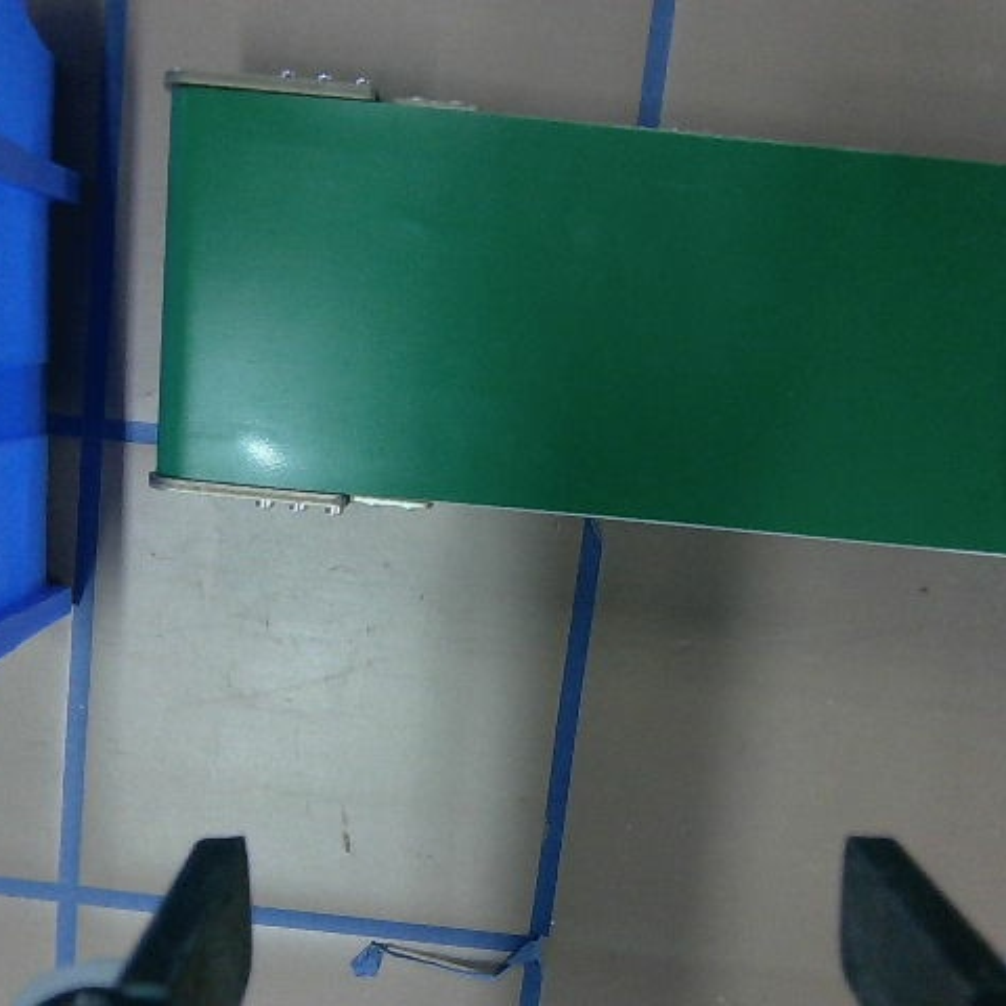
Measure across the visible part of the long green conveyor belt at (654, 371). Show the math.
Physical size ≈ 14.8 cm
Opposite edges: (641, 518), (676, 134)
Apparent size = sqrt((676 - 641)^2 + (518 - 134)^2) = 386 px
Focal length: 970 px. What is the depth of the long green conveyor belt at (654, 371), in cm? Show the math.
Depth = focal length * physical size / apparent size = 970 * 14.8 / 386 = 37.2 cm
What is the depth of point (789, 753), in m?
0.477
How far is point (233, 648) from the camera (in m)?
0.472
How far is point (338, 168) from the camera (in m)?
0.373
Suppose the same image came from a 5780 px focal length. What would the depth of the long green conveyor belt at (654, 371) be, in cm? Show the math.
Depth = focal length * physical size / apparent size = 5780 * 14.8 / 386 = 221.6 cm
